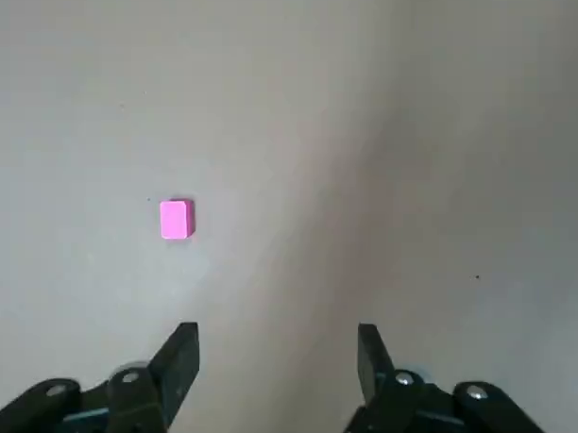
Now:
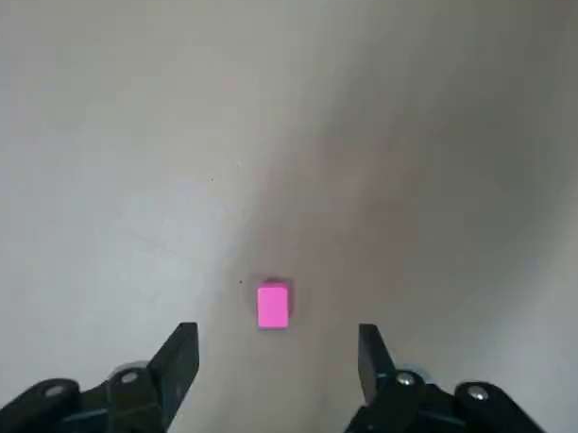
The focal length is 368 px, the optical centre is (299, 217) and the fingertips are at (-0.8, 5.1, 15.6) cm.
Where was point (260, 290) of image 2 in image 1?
[162, 203]
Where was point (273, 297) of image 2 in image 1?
[174, 211]
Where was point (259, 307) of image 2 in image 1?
[161, 219]
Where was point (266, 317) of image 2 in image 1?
[168, 229]
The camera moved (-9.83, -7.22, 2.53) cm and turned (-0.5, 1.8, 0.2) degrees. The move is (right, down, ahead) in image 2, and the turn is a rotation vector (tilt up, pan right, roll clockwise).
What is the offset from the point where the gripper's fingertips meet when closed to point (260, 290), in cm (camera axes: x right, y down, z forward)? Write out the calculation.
In image 1: (162, 203)
Lens distortion: small
Corrected for the turn = (162, 203) rotated by (0.5, -1.8, -0.2) degrees = (149, 200)
Disparity in x = 149 - 260 = -111 px
Pixels from centre = 149 - 299 = -150 px
Depth = (focal length * move right - pixels from centre * move ahead) / disparity = (368 * (-9.83) - (-150) * 2.53) / (-111) = (-3617.44 - (-379.5)) / (-111) = -3237.94 / (-111) = 29.2 cm
Right of the camera = (x - centre x) * depth / focal length = (260 - 299) * 29.2 / 368 = -3.1 cm
Down from the camera = (y - centre y) * depth / focal length = (290 - 217) * 29.2 / 368 = 5.8 cm
From the fingertips = (right, down, depth) - fingertips = (-3.1, 5.8, 29.2) - (-0.8, 5.1, 15.6) = (-2.3, 0.7, 13.6) cm
Between the fingers? no
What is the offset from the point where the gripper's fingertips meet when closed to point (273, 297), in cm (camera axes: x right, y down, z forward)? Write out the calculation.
In image 1: (174, 211)
Lens distortion: small
Corrected for the turn = (174, 211) rotated by (0.5, -1.8, -0.2) degrees = (161, 208)
Disparity in x = 161 - 273 = -112 px
Pixels from centre = 161 - 299 = -138 px
Depth = (focal length * move right - pixels from centre * move ahead) / disparity = (368 * (-9.83) - (-138) * 2.53) / (-112) = (-3617.44 - (-349.14)) / (-112) = -3268.3 / (-112) = 29.2 cm
Right of the camera = (x - centre x) * depth / focal length = (273 - 299) * 29.2 / 368 = -2.1 cm
Down from the camera = (y - centre y) * depth / focal length = (297 - 217) * 29.2 / 368 = 6.3 cm
From the fingertips = (right, down, depth) - fingertips = (-2.1, 6.3, 29.2) - (-0.8, 5.1, 15.6) = (-1.3, 1.2, 13.6) cm
Between the fingers? no
